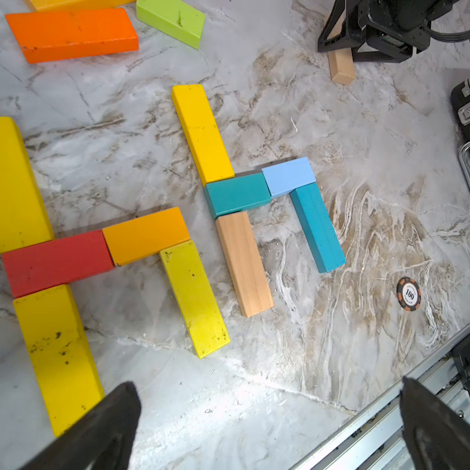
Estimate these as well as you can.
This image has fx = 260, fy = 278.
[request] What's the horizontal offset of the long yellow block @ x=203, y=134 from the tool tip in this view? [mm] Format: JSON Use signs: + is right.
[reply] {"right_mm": -61}
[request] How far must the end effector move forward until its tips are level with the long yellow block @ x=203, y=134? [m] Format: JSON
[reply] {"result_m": 0.202}
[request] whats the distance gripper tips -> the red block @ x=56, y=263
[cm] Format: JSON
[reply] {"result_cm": 17.9}
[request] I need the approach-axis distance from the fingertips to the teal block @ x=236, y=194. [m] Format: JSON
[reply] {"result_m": 0.181}
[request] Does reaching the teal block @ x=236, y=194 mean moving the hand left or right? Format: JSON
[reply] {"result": "left"}
